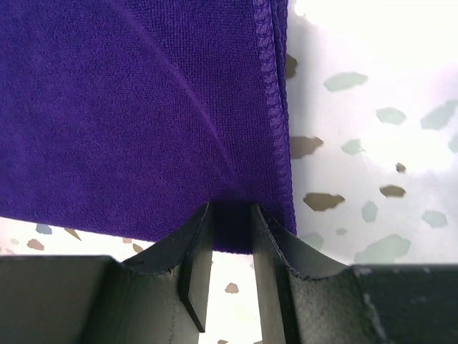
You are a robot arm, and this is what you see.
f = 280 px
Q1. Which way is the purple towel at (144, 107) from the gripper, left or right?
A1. It's left for the purple towel at (144, 107).

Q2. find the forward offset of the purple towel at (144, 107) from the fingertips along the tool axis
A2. Looks like 3.9 cm.

